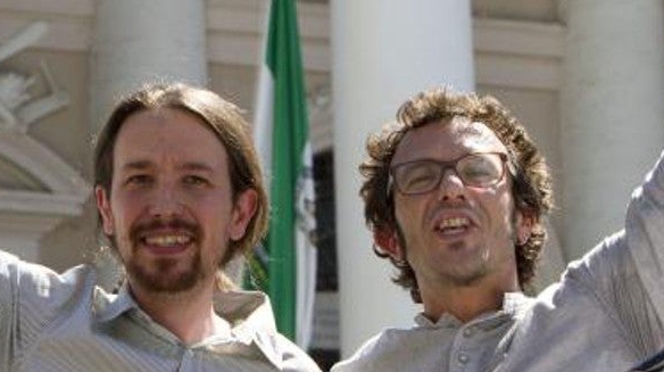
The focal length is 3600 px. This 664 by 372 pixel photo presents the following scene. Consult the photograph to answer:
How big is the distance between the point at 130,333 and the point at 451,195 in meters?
0.50

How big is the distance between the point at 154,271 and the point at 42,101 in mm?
13145

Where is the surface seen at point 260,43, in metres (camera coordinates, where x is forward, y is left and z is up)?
(17.38, 0.34, 0.69)

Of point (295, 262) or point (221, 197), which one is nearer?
point (221, 197)

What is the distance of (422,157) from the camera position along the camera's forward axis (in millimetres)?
5052

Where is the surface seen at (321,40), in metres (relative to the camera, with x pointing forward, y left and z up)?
(18.85, 0.06, 0.76)

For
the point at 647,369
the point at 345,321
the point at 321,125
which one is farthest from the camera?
the point at 321,125

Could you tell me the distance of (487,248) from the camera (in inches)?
198

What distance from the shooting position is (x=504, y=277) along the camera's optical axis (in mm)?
5070

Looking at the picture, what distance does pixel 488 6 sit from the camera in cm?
1969

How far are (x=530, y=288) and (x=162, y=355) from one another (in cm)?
79

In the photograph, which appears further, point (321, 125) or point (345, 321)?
point (321, 125)

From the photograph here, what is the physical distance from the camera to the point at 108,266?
646 inches

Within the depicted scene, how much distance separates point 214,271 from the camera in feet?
15.9

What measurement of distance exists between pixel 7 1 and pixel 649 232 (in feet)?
43.2

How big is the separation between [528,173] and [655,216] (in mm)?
223

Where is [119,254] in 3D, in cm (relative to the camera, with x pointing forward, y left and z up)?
(488, 29, -9)

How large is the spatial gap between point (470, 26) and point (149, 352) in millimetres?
11364

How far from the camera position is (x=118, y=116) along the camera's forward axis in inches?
194

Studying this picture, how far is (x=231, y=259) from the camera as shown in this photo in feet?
16.2

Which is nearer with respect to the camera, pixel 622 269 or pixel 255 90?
pixel 622 269

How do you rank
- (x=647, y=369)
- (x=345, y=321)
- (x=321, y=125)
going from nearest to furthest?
(x=647, y=369)
(x=345, y=321)
(x=321, y=125)

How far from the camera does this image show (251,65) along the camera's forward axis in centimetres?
1866
